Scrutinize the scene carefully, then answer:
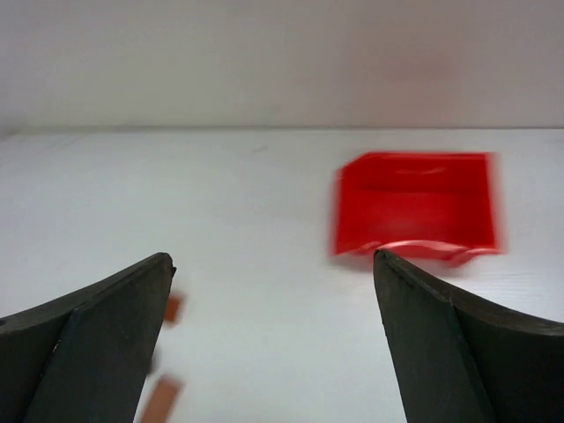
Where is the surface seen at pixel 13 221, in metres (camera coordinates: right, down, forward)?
(-0.462, 0.013, 0.588)

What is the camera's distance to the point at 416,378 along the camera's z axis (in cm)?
10.1

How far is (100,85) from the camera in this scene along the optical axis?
540mm

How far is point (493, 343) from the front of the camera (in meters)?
0.062

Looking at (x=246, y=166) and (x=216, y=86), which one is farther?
(x=246, y=166)

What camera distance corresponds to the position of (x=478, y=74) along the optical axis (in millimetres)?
406

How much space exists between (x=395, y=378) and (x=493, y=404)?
37.0 centimetres

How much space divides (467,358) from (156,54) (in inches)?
19.80

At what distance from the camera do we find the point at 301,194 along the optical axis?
1.645 feet

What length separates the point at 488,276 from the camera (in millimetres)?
413

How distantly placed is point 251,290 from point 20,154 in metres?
0.530

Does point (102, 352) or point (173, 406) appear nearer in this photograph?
point (102, 352)

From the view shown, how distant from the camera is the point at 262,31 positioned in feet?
1.311

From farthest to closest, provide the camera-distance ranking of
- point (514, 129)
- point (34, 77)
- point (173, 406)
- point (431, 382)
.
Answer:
point (34, 77) > point (514, 129) > point (173, 406) > point (431, 382)

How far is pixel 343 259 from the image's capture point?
0.455 m

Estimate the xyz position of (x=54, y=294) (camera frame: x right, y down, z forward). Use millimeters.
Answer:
(-346, 122, 519)

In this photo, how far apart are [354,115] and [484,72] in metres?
0.171
